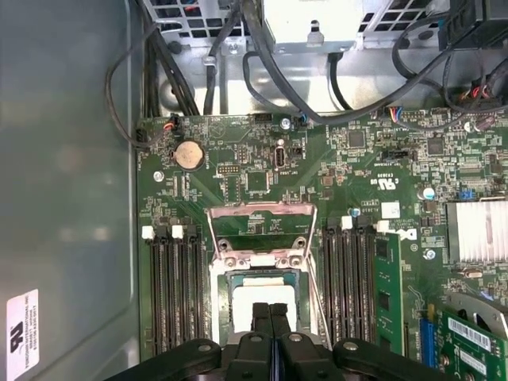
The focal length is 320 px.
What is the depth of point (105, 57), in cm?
19.3
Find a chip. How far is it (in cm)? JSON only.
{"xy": [238, 309], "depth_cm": 21.8}
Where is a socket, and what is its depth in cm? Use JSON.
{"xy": [221, 295], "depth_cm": 22.4}
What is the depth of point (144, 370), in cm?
9.0
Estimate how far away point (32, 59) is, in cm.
12.4
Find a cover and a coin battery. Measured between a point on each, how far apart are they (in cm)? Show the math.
Cover: pixel (263, 209), depth ≈ 21.8 cm
Coin battery: pixel (190, 155), depth ≈ 22.6 cm
Gap across the image ≈ 6.5 cm
Depth gap = 22.6 - 21.8 = 0.8 cm
Straight-line distance = sqrt(gap across the image^2 + depth gap^2) = sqrt(6.5^2 + 0.8^2) = 6.5 cm
